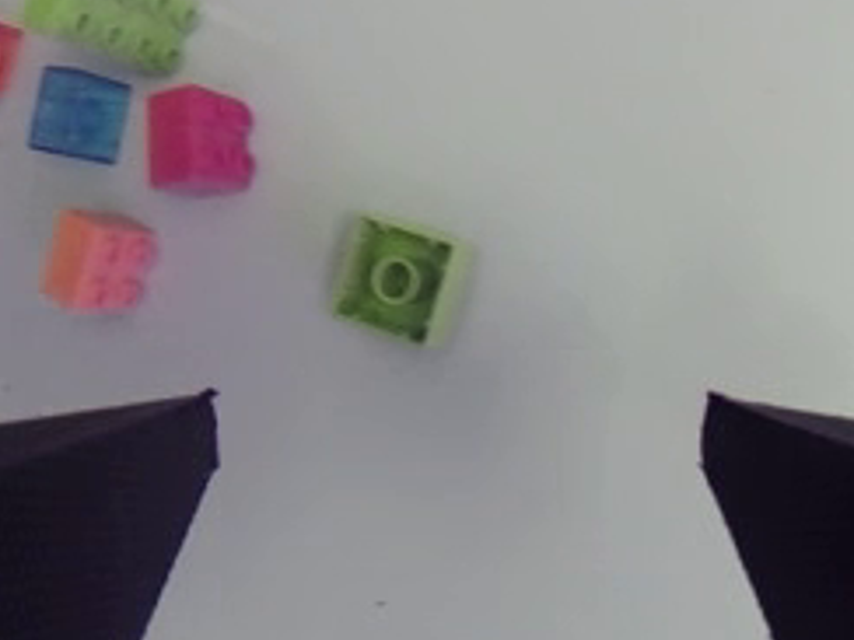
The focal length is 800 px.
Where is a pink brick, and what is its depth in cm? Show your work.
Position in the image: (201, 124)
Edges: (201, 89), (201, 194)
Apparent size = 194 - 89 = 105 px
True size ~ 3.3 cm
Distance = focal length * true size / apparent size = 800 * 3.3 / 105 = 25.1 cm
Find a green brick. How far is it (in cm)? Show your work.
Position in the image: (404, 267)
Edges: (385, 331), (415, 226)
Apparent size = sqrt((415 - 385)**2 + (331 - 226)**2) = 109 px
True size ~ 3.2 cm
Distance = focal length * true size / apparent size = 800 * 3.2 / 109 = 23.5 cm
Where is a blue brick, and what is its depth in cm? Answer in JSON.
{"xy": [75, 99], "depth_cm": 25.9}
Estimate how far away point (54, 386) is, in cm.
28.4
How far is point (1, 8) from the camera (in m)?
0.314
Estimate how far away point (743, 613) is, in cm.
20.2
